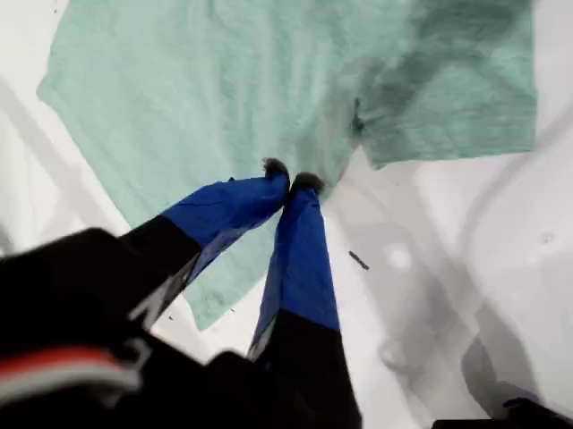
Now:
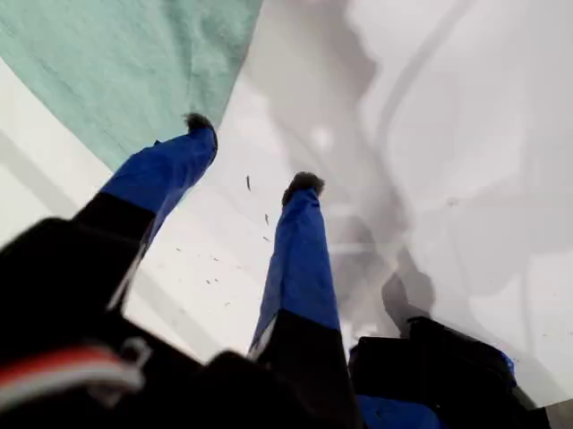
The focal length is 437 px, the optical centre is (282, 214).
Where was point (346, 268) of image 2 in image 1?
[418, 335]
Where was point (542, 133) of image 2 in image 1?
out of view
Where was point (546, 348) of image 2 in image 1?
out of view
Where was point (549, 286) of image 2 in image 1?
out of view
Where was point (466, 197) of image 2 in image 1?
[554, 238]
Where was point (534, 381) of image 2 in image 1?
out of view
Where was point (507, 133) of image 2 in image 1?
out of view
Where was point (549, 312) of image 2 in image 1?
out of view
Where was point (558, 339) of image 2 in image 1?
out of view
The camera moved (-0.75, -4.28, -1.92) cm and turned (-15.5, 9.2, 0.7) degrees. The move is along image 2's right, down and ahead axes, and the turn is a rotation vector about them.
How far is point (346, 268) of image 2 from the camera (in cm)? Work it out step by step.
Same point in image 1: (418, 335)
Lens distortion: small
Corrected for the turn = (418, 335) rotated by (15.5, -9.2, -0.7) degrees = (341, 210)
Shift in y = 210 − 268 = -58 px
Pixels from centre = 210 − 214 = -4 px
Depth = (focal length × move down − pixels from centre × move ahead) ÷ shift = (437 × (-4.28) − (-4) × (-1.92)) ÷ (-58) = (-1870.36 − 7.68) ÷ (-58) = -1878.04 ÷ (-58) = 32.4 cm
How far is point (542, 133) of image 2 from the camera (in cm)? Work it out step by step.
Same point in image 1: out of view, so can't triangulate
Estimated depth ≈ 22.8 cm
